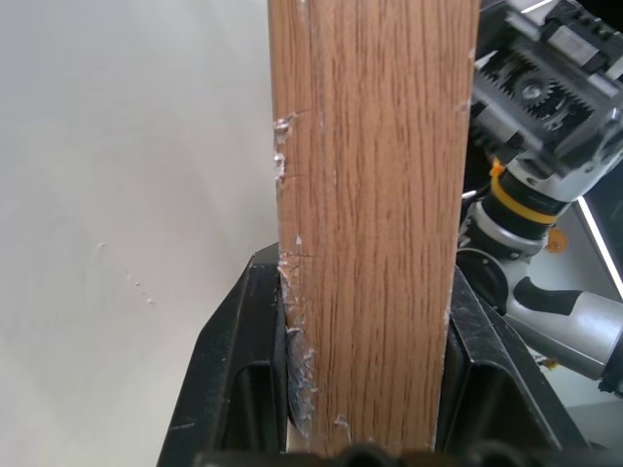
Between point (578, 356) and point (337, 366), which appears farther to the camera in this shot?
point (578, 356)

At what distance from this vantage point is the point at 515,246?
12.26 inches

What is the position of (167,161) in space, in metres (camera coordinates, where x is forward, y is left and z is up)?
(0.209, 0.078, 0.040)

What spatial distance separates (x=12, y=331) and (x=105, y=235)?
0.052 m

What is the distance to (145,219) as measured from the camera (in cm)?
18.3

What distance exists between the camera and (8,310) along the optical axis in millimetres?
119

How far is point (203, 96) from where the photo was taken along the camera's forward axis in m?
0.260

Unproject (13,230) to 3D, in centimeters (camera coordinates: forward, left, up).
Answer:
(12.7, 10.0, 0.2)

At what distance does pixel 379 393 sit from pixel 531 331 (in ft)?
0.991

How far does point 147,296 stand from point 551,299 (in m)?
0.307

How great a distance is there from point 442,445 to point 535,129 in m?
0.126

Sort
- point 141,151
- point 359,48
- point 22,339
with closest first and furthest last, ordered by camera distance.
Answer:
point 359,48
point 22,339
point 141,151

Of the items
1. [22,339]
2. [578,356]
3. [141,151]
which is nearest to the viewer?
[22,339]

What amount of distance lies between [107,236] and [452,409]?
0.149 m

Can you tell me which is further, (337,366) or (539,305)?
(539,305)

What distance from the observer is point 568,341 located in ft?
0.978

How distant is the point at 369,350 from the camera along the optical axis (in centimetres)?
6.3

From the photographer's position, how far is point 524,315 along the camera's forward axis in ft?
1.029

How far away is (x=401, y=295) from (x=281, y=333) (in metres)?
0.021

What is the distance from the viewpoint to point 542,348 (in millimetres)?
309

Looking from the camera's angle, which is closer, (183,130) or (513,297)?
(183,130)

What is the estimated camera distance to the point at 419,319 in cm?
6.1

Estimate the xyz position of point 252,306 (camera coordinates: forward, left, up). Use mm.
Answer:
(67, 10, -13)
